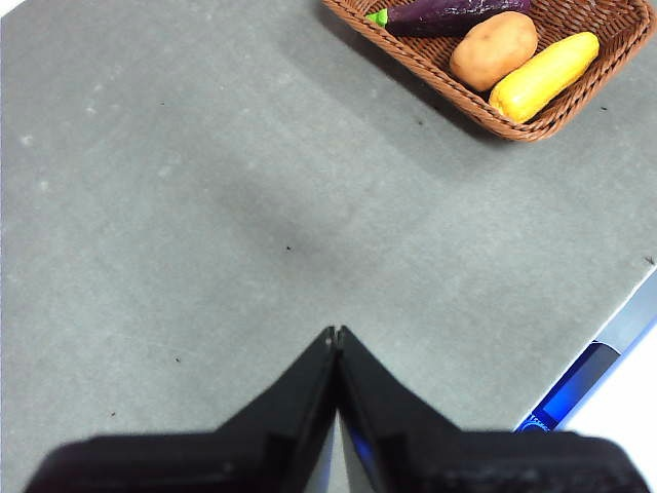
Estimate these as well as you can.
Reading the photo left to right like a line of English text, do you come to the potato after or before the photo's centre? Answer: after
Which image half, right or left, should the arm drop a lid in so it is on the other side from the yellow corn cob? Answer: left
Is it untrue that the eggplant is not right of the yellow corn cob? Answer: no
